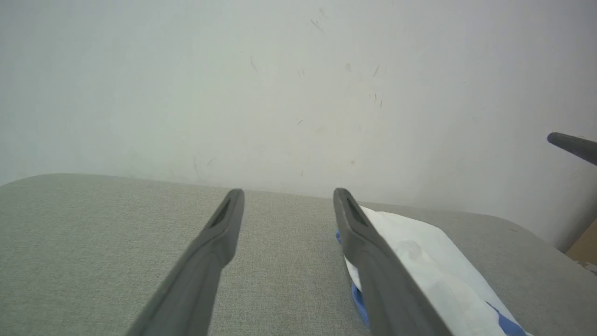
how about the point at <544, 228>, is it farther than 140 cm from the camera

No

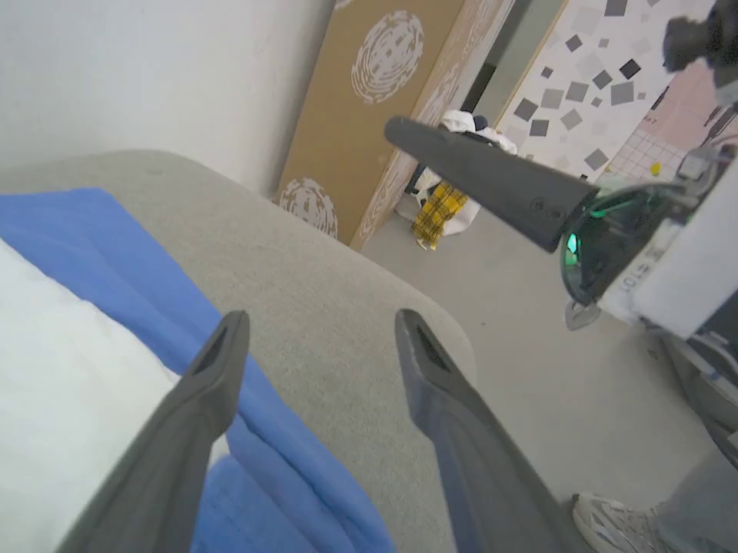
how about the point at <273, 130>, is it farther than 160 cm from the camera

No

